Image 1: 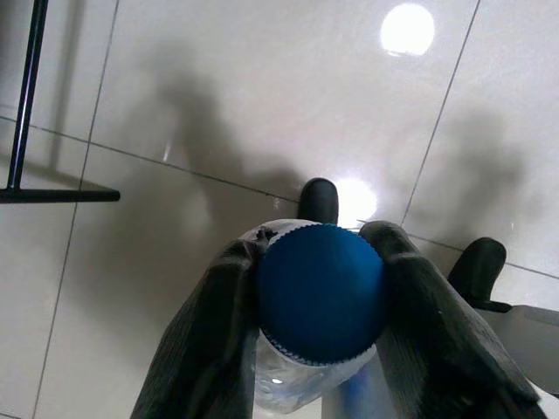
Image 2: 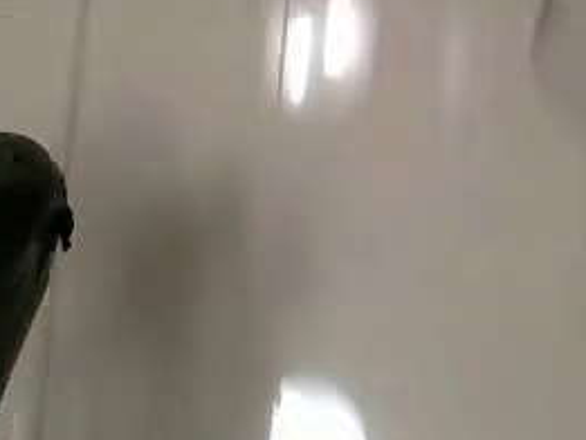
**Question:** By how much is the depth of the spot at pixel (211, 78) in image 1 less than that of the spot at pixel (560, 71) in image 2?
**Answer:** 25.7 centimeters

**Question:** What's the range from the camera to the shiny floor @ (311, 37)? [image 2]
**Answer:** approximately 81.0 centimeters

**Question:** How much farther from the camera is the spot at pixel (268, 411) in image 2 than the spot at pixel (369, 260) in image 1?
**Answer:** 67.6 centimeters

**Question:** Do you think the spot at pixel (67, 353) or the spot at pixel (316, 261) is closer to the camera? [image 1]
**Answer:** the spot at pixel (316, 261)

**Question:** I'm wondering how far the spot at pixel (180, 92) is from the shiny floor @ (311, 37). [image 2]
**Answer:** approximately 12.8 centimeters

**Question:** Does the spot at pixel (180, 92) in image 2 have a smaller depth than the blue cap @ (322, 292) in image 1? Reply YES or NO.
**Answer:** NO

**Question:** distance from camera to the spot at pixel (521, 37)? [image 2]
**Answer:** approximately 82.6 centimeters

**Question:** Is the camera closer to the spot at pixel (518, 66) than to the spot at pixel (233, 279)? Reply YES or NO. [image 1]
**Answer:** NO

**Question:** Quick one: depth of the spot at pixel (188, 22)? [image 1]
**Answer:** approximately 55.0 centimeters

